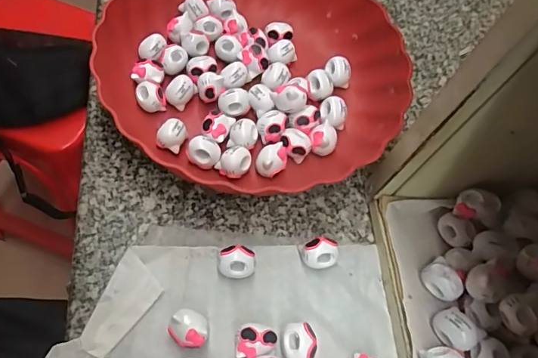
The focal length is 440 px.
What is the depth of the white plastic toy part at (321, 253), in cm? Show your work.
Opposite edges: (300, 253), (338, 253)
Actual size ≈ 2.7 cm
Size in the image = 338 - 300 = 38 px
Depth = focal length * actual size / size in the image = 440 * 2.7 / 38 = 31.3 cm
